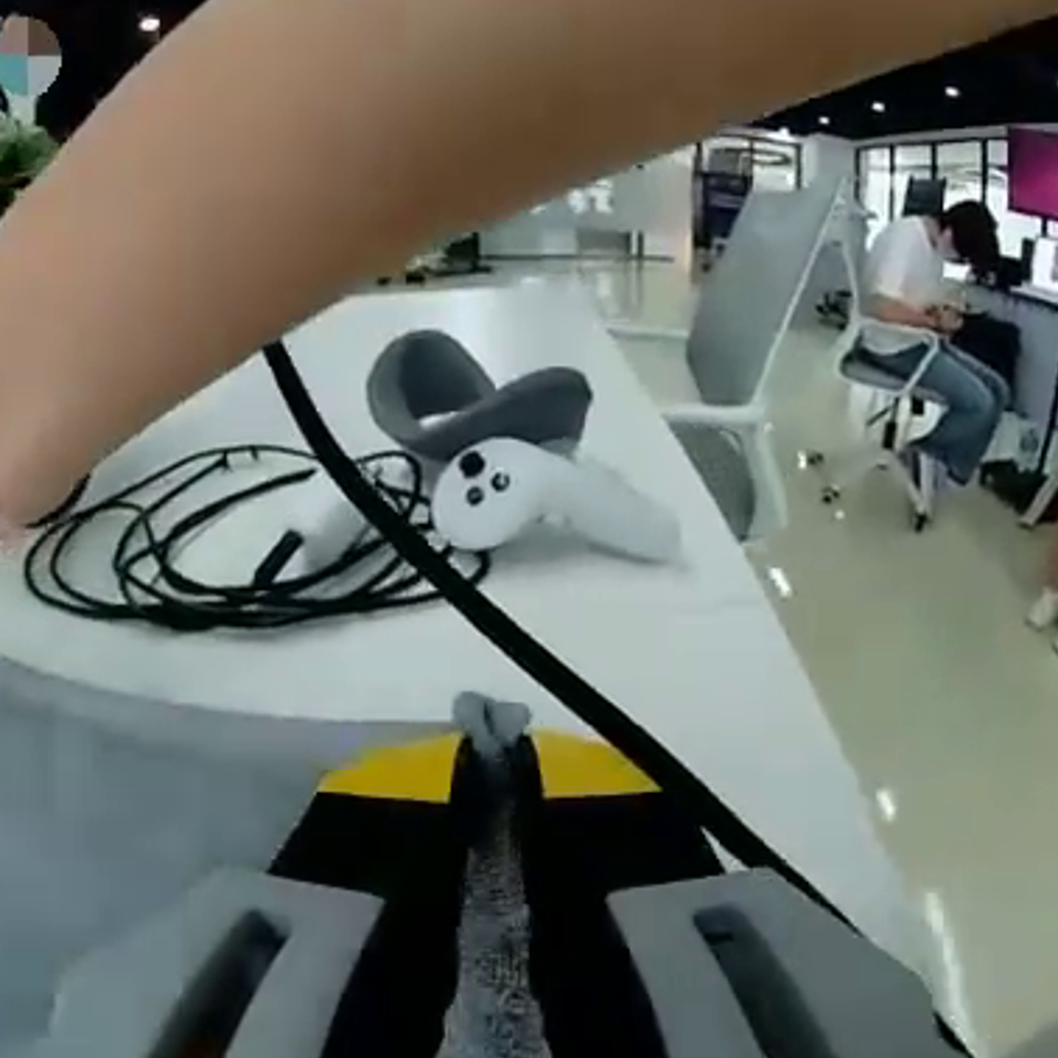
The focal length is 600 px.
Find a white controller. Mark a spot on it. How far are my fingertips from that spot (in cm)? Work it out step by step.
Where the fingertips would meet: pixel (508, 696), depth ≈ 12.4 cm
White controller: pixel (505, 485), depth ≈ 31.3 cm
Forward = object depth − fingertip depth = 31.3 − 12.4 = 18.9 cm
Right of the fingertips ≈ -0.6 cm
Down from the fingertips ≈ -4.1 cm
Distance = √(forward² + right² + down²) = √(18.9² + (-0.6)² + (-4.1)²) = 19.3 cm
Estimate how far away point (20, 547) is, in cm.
31.5
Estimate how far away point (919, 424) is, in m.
1.826
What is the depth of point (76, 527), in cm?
34.3
